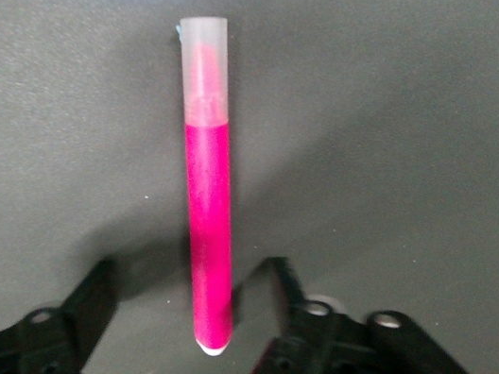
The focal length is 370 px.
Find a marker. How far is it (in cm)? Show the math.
Position in the image: (207, 222)
Endpoints: (201, 17), (209, 354)
Size in pixels = sqrt((209 - 201)^2 + (354 - 17)^2) = 337 px
True size ≈ 13.2 cm
Depth = focal length * true size / size in pixels = 370 * 13.2 / 337 = 14.5 cm
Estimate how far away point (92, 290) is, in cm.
12.9
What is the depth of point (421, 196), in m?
0.15
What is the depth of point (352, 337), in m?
0.10
